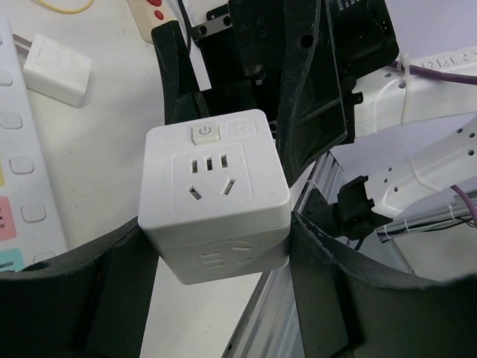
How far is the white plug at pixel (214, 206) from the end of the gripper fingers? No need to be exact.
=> ~4 cm.
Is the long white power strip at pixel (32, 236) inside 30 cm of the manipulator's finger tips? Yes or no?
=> Yes.
